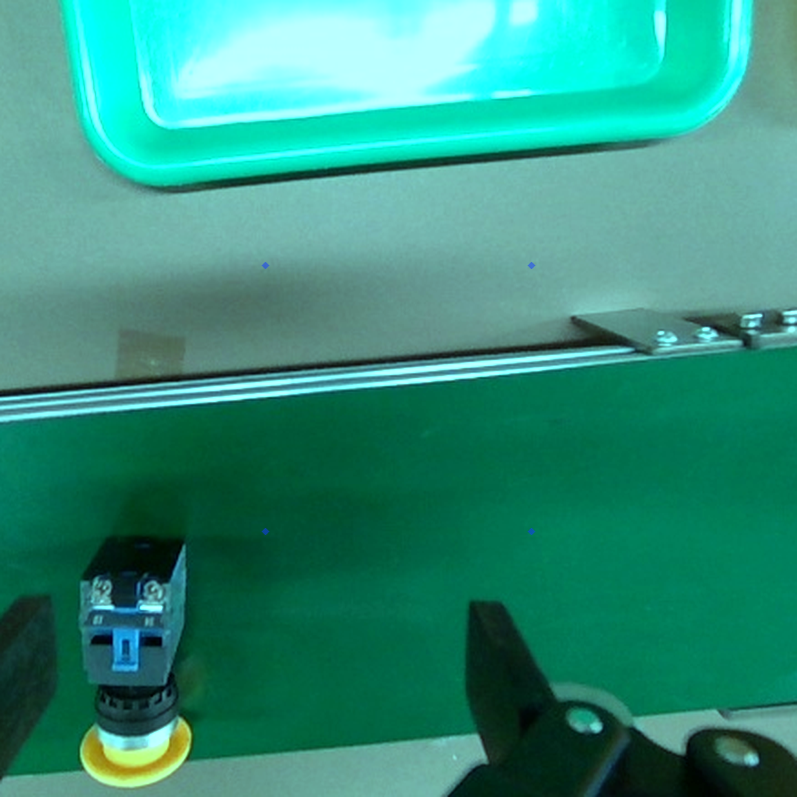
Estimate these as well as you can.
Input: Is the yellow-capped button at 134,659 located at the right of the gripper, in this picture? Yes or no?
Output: no
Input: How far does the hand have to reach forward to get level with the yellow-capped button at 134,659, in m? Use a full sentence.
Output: Only counting the approach direction, the yellow-capped button at 134,659 is forward of the fingertip plane by 0.056 m.
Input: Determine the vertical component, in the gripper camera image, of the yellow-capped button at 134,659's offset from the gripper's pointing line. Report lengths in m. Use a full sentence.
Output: Looking through the wrist camera, the vertical separation between the gripper's forward line and the yellow-capped button at 134,659 is 0.041 m down.
